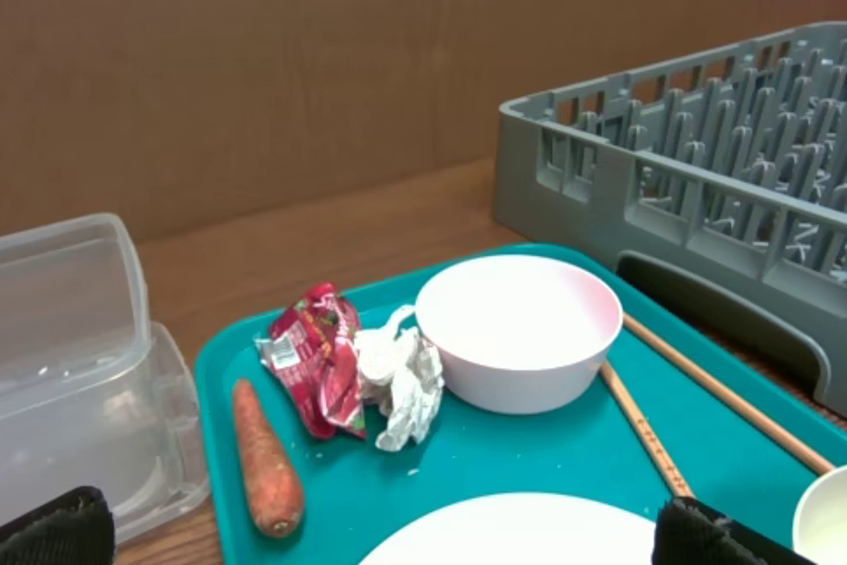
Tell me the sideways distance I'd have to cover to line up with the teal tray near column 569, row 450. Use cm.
10.0 cm to the right to line up with the teal tray near column 569, row 450.

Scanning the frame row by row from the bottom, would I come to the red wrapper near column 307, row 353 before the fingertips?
No.

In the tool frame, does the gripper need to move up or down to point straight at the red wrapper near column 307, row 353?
For pointing at the red wrapper near column 307, row 353, the required vertical shift in the gripper's frame is down.

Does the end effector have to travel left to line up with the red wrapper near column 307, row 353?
yes

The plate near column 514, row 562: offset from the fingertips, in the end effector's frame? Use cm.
Using the gripper's own axes, the move from the fingertips to the plate near column 514, row 562 is 5.7 cm to the right, 13.1 cm down and 10.3 cm forward.

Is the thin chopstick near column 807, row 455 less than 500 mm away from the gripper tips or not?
yes

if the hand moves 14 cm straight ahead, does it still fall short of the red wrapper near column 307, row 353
yes

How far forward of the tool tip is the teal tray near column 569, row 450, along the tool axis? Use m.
0.174 m more.

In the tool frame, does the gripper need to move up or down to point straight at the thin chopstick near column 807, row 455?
In the tool frame, pointing straight at the thin chopstick near column 807, row 455 requires the gripper to move down.

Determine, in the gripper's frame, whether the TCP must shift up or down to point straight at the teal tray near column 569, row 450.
For pointing at the teal tray near column 569, row 450, the required vertical shift in the gripper's own frame is down.

